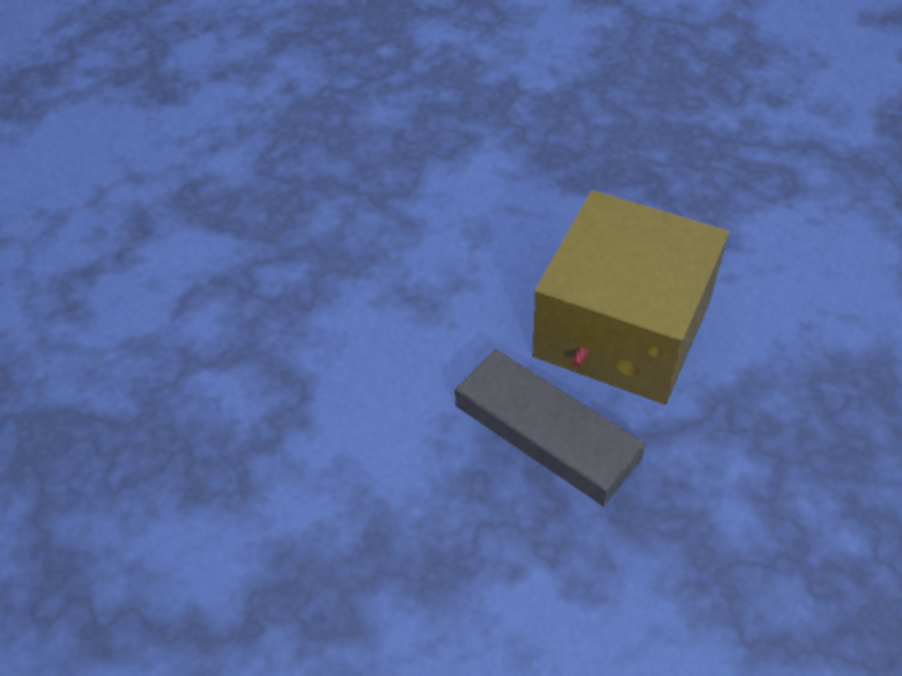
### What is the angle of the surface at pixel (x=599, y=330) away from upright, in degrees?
0

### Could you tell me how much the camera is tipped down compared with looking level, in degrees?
53

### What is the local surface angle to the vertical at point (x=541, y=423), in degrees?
90

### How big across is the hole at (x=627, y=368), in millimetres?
11

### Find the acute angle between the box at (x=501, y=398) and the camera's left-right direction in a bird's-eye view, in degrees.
40

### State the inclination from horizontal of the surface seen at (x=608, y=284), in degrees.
0

